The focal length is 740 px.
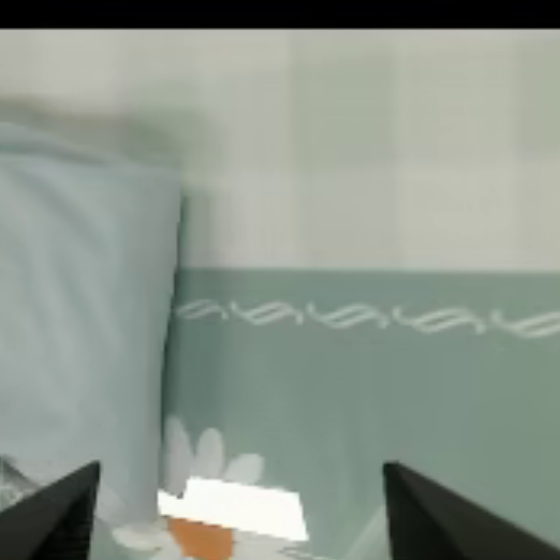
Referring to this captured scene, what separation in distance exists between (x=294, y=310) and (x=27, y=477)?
21.9 cm

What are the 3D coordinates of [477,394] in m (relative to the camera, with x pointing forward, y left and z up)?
(0.279, -0.074, -0.043)

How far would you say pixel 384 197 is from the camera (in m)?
0.28

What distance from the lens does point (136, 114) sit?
31.8 cm

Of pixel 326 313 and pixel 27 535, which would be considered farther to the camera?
pixel 326 313

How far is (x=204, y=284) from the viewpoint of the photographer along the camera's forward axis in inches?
12.81

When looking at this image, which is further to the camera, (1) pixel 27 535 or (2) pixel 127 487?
(2) pixel 127 487

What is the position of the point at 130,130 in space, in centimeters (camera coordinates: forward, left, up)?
(32.2, 6.5, 6.5)

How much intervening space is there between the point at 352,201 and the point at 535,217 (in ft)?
0.21

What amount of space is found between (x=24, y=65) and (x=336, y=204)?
6.32 inches

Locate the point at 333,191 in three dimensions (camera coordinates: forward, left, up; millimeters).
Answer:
(287, -20, 34)

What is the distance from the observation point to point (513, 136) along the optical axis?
0.25 metres

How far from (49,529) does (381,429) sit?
178 mm

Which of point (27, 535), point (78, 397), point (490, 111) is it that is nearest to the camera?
point (27, 535)

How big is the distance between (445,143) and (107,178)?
146 millimetres

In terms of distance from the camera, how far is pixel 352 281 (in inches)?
11.48

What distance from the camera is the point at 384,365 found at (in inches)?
11.56

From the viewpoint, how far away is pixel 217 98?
299mm

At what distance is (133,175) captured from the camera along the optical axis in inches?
12.56

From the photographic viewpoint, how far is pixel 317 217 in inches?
11.51

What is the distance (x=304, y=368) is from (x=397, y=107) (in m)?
0.11

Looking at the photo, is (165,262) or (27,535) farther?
(165,262)

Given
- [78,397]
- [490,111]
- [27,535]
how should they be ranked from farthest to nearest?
[78,397]
[490,111]
[27,535]
